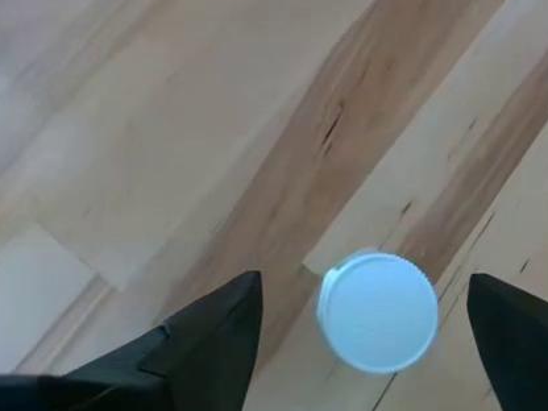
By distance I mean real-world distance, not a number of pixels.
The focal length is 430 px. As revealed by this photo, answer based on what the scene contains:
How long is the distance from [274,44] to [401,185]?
0.07m

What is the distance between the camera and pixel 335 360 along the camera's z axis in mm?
143

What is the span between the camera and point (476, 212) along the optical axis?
151 millimetres

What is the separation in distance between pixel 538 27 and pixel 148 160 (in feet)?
0.55

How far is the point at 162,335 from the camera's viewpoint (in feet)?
0.24

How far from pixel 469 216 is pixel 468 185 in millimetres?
12

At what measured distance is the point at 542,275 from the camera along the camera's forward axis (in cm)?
14.3

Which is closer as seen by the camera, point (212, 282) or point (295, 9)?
point (212, 282)

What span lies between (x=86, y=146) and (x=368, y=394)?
134 mm

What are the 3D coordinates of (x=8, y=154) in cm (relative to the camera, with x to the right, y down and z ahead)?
(-9.5, -1.8, 16.9)

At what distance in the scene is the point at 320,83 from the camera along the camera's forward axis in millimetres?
167

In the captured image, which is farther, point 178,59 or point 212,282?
point 178,59

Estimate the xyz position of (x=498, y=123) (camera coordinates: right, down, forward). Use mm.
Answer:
(88, -33, 158)

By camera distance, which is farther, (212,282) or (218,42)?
(218,42)

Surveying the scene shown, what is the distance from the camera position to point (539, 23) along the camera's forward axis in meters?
0.17

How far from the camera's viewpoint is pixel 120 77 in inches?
6.81

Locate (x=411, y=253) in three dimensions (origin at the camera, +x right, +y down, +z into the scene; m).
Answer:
(0.050, 0.017, 0.149)

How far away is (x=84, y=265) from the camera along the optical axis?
157 mm

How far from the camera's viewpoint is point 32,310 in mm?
155

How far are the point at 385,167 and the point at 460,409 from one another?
0.293 feet

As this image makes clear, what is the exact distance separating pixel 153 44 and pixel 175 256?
3.30 inches
